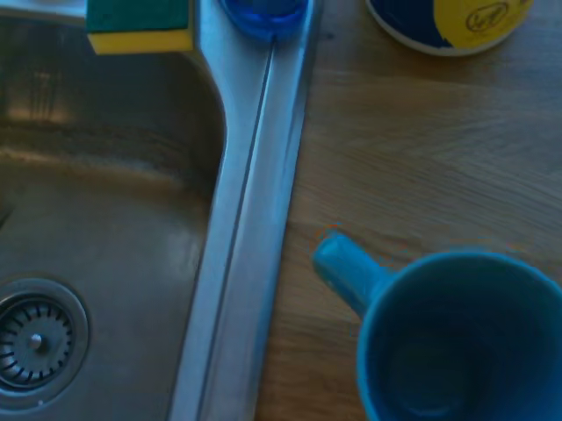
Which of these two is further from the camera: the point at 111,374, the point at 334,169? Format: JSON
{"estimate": "point at 111,374"}

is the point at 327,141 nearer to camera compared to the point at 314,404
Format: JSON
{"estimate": false}

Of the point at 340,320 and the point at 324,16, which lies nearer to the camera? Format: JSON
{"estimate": "point at 340,320"}

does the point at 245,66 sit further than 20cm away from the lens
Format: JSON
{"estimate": true}

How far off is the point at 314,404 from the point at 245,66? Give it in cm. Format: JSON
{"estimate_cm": 20}

